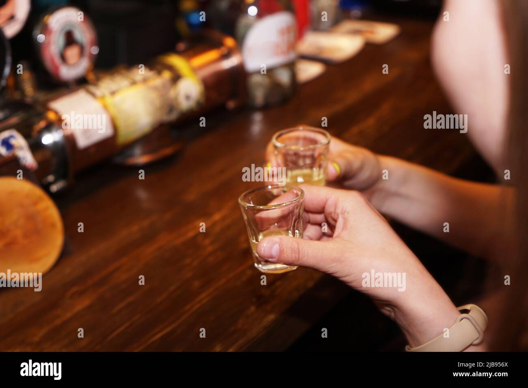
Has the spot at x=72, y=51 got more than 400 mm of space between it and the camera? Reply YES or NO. YES
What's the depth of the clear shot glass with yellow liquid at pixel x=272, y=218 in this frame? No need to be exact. 57 cm
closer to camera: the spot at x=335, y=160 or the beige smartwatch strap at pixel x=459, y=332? The beige smartwatch strap at pixel x=459, y=332
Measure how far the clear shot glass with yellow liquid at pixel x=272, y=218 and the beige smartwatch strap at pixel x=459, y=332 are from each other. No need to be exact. 15 cm
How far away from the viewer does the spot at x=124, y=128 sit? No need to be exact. 74 cm
